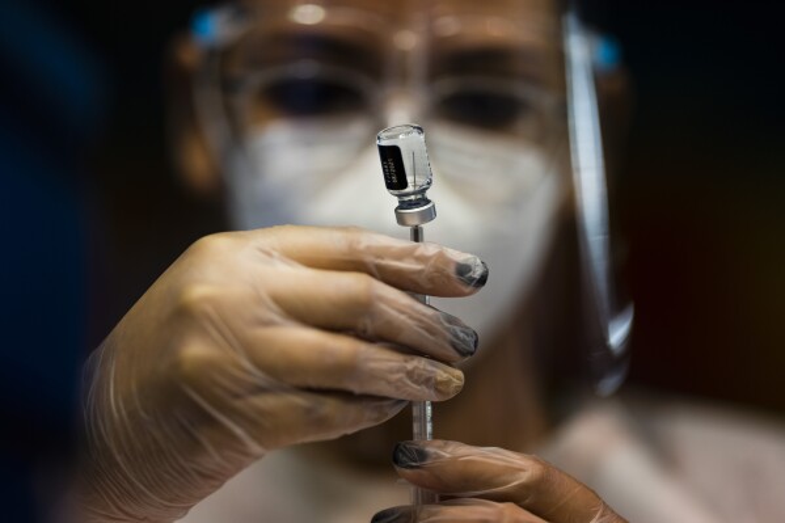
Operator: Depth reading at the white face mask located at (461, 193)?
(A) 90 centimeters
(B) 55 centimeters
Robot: B
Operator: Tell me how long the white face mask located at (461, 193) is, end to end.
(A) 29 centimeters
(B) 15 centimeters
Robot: B
